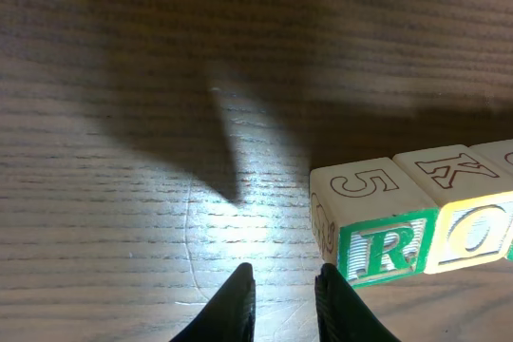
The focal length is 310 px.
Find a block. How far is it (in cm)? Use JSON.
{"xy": [481, 196], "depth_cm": 8.7}
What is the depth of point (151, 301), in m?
0.125
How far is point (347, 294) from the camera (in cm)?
7.2
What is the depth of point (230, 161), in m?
0.100
